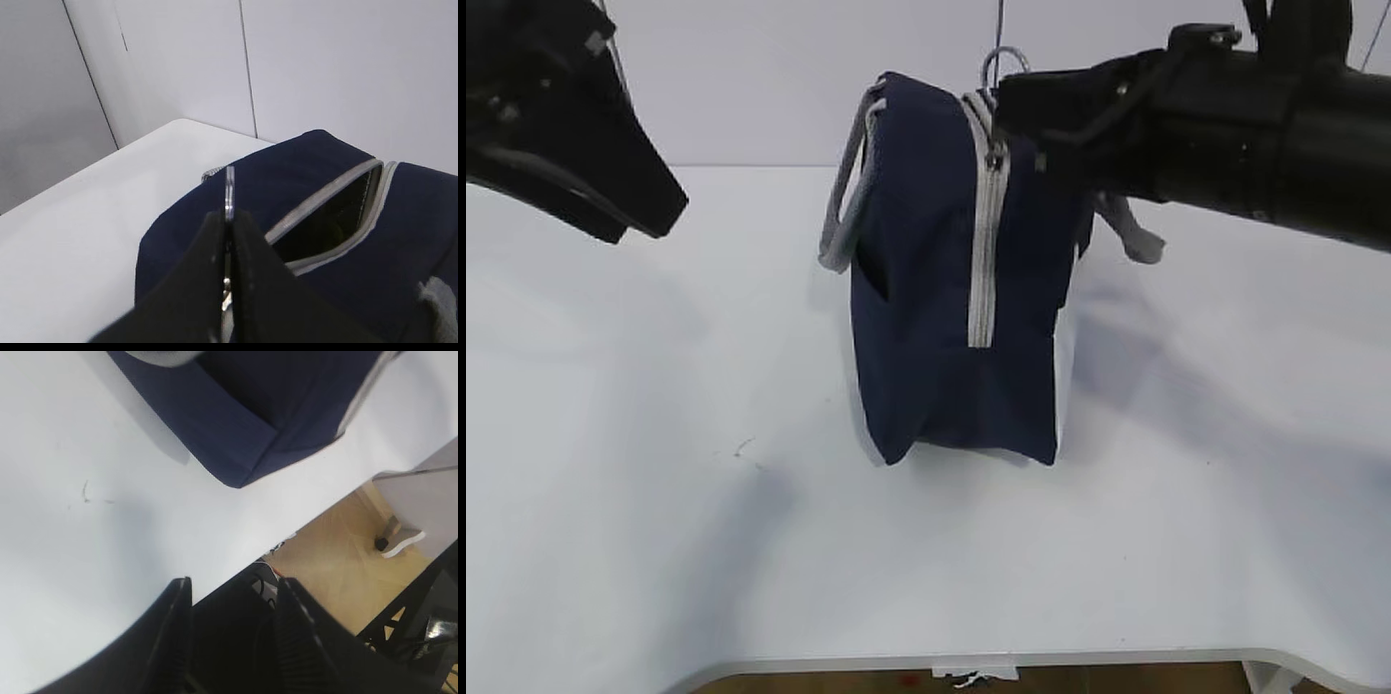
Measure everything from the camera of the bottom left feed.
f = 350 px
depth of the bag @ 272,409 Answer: 8.5 in
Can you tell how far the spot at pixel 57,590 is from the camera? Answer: 12.8 in
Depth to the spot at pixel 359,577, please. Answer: 54.9 in
